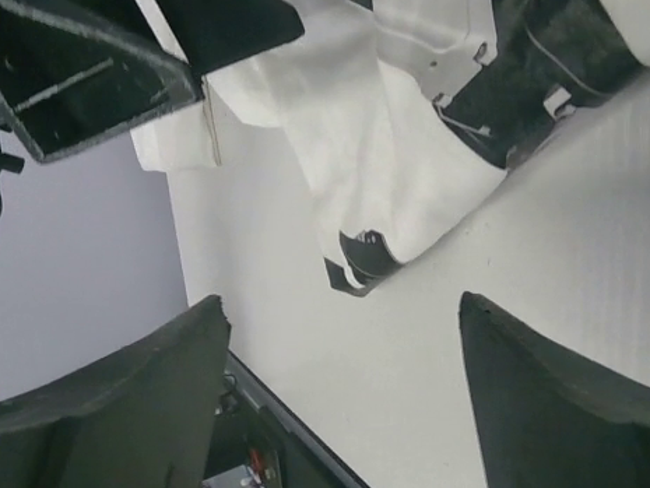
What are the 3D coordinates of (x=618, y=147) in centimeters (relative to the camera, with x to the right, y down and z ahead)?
(9.9, -3.3, 17.9)

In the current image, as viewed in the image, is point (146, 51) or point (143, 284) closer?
point (146, 51)

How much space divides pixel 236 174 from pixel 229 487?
0.439 m

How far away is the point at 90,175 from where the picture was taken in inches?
31.84

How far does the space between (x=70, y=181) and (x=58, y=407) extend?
0.802 metres

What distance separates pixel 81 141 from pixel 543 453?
0.665ft

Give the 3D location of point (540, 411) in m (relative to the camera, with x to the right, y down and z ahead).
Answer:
(0.039, 0.030, 0.097)

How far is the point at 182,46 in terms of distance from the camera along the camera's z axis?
0.885 feet

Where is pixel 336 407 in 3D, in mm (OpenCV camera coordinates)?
(8, 124, 414)

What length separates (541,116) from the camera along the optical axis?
0.540 ft

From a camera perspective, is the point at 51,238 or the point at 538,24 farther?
the point at 51,238

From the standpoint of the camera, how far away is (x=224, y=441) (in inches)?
23.89

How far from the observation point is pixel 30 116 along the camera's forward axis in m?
0.214

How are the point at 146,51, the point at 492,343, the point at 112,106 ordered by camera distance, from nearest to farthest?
the point at 492,343, the point at 146,51, the point at 112,106

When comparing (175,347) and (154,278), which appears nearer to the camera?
(175,347)

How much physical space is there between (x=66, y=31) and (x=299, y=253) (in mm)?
241

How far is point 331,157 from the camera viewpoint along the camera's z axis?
0.281 m

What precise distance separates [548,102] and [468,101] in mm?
27

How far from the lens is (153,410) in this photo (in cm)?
10.2

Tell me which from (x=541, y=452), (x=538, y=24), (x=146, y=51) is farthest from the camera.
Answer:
(x=146, y=51)

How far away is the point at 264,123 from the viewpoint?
0.339 m

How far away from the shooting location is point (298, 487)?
51.7cm

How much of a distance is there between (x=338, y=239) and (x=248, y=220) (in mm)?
219
